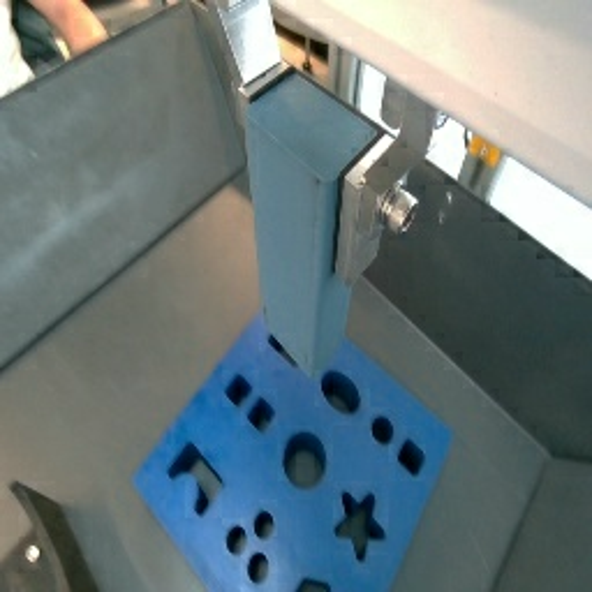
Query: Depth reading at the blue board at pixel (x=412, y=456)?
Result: 366 mm
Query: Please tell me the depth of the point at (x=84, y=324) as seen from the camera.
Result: 477 mm
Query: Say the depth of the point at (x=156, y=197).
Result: 537 mm
